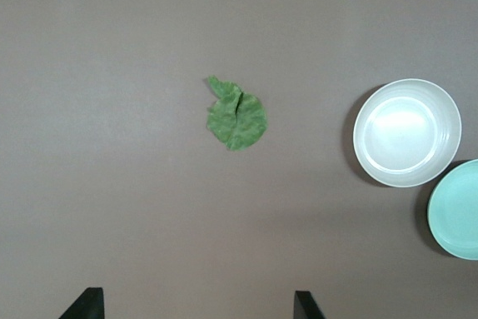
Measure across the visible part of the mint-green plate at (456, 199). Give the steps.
Actual size ≈ 17.4 cm
Edge pixels: (455, 167), (455, 256)
Size in the image = 256 − 167 = 89 px
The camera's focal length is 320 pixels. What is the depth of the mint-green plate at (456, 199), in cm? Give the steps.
Distance from the camera = focal length × actual size ÷ size in the image = 320 × 17.4 ÷ 89 = 62.6 cm
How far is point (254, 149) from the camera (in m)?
0.623
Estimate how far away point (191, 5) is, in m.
0.587
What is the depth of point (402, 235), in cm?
64.4
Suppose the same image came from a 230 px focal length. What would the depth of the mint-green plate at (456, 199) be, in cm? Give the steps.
Distance from the camera = focal length × actual size ÷ size in the image = 230 × 17.4 ÷ 89 = 45.0 cm
